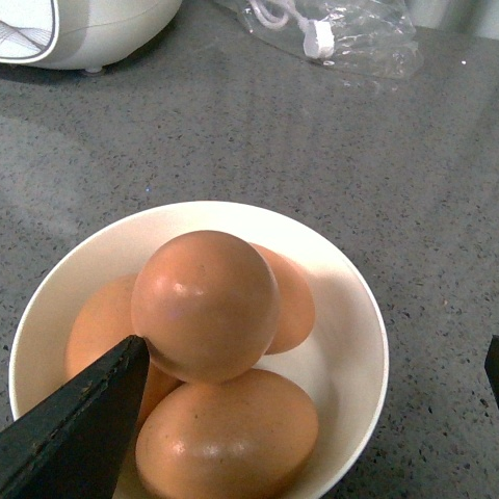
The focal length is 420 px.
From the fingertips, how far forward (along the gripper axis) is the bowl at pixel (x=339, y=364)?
Approximately 3.6 centimeters.
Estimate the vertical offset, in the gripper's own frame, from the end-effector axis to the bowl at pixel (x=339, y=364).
Down 4.1 centimeters.
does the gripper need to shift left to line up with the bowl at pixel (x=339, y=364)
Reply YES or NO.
NO.
